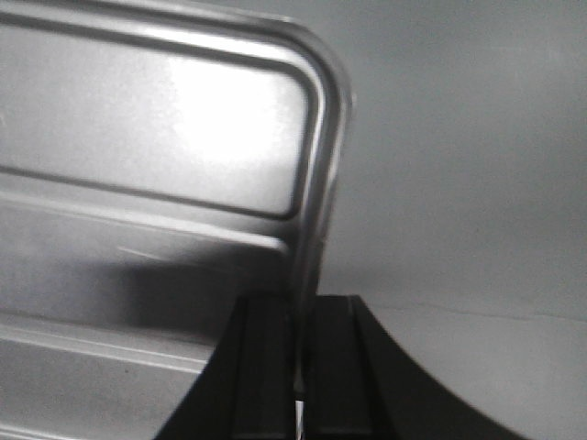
The actual distance between the spot at (272, 349) and the spot at (105, 43) is close to 8.2 centimeters.
Of the two, the spot at (251, 257) and the spot at (272, 349), the one nearest the camera is the spot at (272, 349).
Between the spot at (451, 407) and the spot at (42, 45), the one more in the foreground is the spot at (451, 407).
